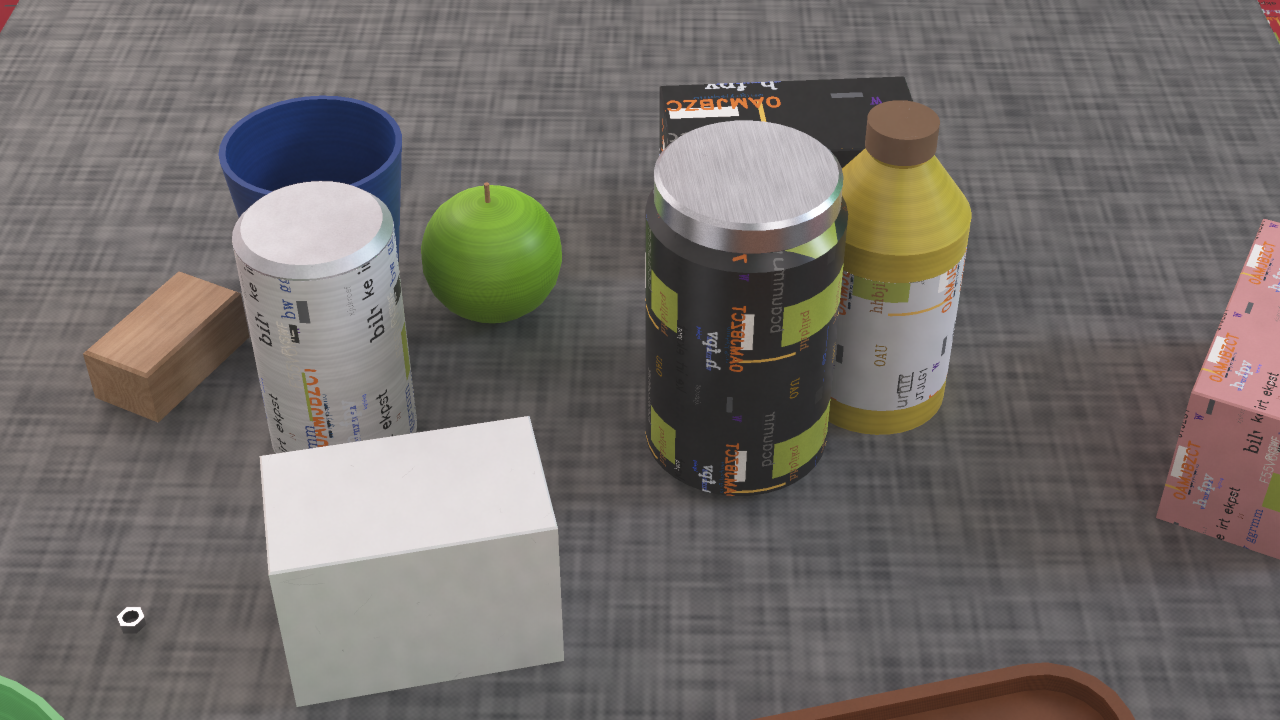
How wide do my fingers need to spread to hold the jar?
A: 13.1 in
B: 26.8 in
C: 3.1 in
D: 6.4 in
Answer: C
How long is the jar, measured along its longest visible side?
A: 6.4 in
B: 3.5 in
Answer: A
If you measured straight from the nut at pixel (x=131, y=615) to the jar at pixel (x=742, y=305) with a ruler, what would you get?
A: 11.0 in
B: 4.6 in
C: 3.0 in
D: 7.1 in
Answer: A
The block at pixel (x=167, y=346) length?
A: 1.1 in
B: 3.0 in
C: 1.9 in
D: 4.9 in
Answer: B
